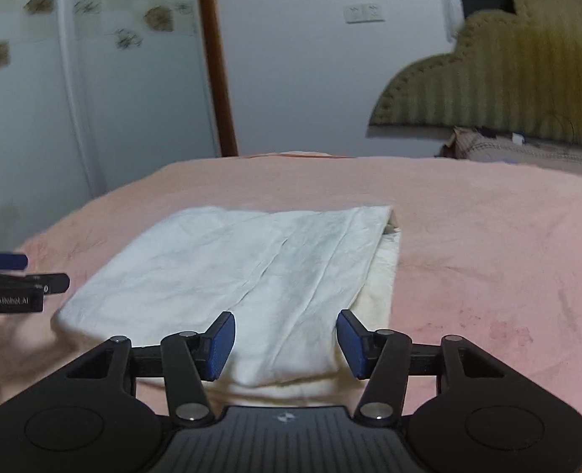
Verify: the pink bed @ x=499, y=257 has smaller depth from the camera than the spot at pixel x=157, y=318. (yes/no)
No.
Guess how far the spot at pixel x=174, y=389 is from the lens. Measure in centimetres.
6.4 centimetres.
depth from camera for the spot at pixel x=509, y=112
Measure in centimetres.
102.6 centimetres.
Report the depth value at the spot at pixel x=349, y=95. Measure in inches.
52.6 inches.
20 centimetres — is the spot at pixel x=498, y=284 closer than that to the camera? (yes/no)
No.
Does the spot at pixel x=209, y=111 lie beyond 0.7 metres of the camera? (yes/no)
Yes.
